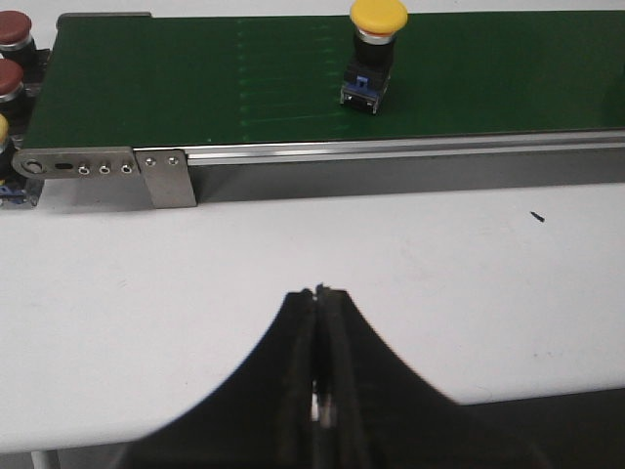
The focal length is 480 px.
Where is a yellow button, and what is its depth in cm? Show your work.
Position in the image: (376, 17)
Endpoints: (351, 17), (407, 17)
Apparent span = 407 - 351 = 56 px
Physical span ≈ 3.7 cm
Distance from the camera = focal length · physical span / apparent span = 480 · 3.7 / 56 = 31.7 cm
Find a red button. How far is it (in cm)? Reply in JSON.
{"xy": [12, 73], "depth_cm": 36.1}
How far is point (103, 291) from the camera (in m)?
0.348
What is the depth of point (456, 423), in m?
0.065
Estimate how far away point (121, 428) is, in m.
0.298
